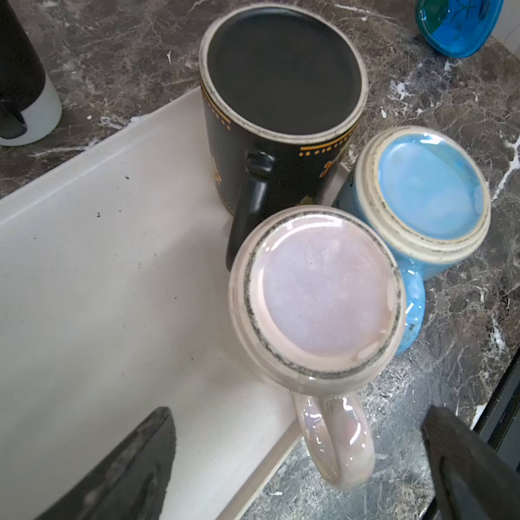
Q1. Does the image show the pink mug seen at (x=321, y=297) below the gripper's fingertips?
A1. No.

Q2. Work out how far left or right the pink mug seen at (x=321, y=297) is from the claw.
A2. 0.4 inches right, approximately.

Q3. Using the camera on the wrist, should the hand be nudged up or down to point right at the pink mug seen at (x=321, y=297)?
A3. Up.

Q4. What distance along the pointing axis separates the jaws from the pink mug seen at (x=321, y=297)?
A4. About 1.9 inches.

